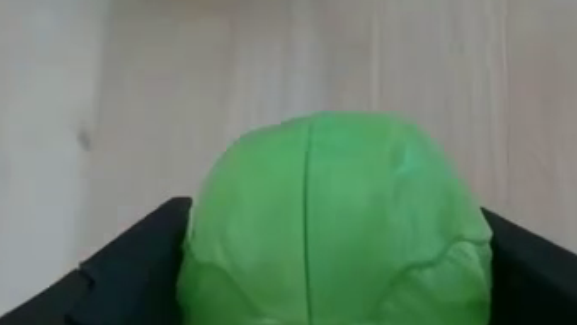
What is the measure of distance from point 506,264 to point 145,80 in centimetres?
14.0

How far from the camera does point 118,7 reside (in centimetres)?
19.3

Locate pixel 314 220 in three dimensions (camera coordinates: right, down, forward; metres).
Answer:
(0.004, 0.008, 0.077)

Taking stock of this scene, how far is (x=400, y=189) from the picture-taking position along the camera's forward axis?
0.260ft

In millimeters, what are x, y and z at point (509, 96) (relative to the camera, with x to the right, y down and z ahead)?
(75, -23, 186)

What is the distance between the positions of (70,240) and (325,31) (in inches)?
4.37

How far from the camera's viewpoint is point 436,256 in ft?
0.255

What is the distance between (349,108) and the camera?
0.611 ft

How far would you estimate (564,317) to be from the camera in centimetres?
7.0

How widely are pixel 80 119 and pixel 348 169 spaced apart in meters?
0.134

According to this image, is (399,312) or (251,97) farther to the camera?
(251,97)

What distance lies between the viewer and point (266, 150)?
3.38 inches

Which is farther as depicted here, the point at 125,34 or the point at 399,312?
the point at 125,34

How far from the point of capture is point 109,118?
0.187m

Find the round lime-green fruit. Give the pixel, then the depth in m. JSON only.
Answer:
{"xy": [331, 269], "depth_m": 0.076}

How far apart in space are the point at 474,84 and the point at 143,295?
14.9 cm

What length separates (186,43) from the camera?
0.190 metres
